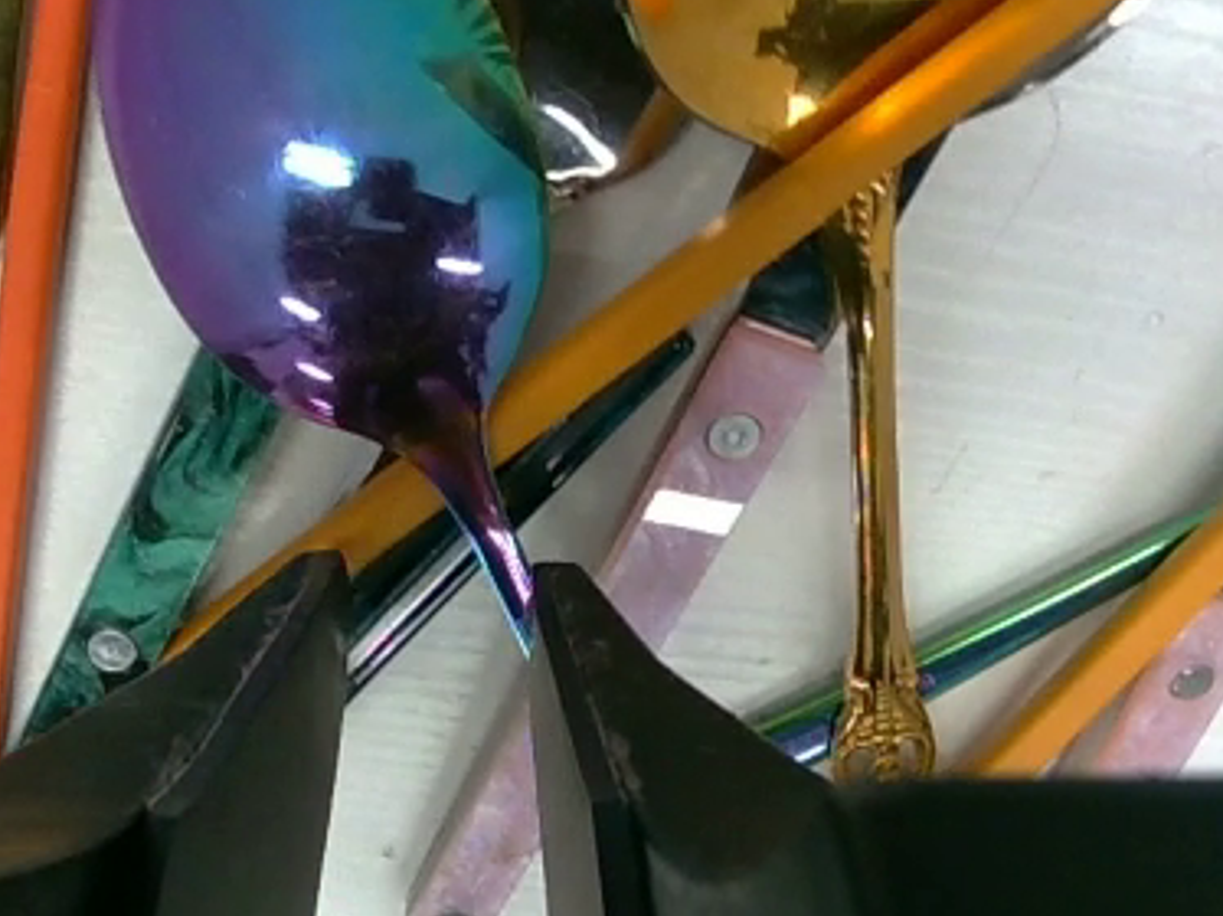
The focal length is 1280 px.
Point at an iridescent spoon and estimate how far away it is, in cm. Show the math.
Location: (318, 125)
Endpoints: (165, 290), (534, 156)
Span in the image = √((534 − 165)² + (290 − 156)²) = 393 px
Real span ≈ 4.0 cm
Depth = focal length × real span ÷ span in the image = 1280 × 4.0 ÷ 393 = 13.0 cm
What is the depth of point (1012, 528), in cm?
17.1
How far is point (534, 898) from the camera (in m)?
0.198
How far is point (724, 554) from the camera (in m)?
0.171
